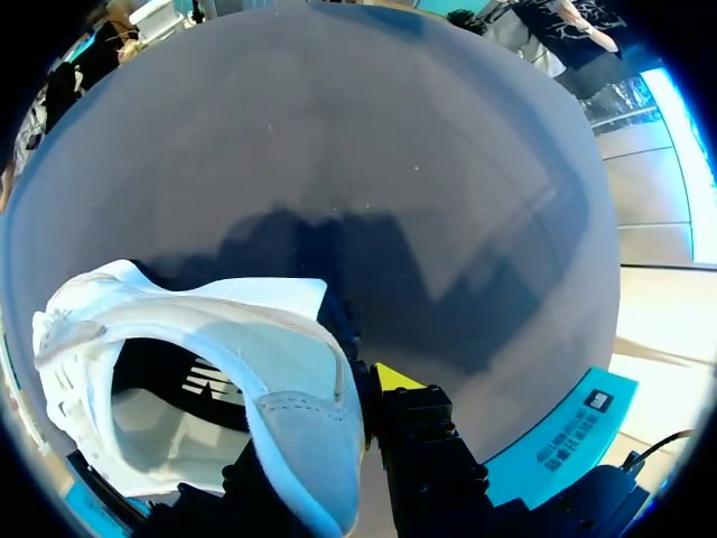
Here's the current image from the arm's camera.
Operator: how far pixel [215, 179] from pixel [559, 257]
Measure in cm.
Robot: 37.4 centimeters.
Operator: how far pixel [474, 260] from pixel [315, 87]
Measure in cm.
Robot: 20.0 centimeters.
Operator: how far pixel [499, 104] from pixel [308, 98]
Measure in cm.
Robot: 22.8 centimeters.
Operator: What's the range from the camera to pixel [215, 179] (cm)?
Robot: 13.9 centimeters.
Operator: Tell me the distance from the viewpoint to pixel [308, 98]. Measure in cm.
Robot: 15.0 centimeters.
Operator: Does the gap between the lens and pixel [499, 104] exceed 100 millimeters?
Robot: Yes.
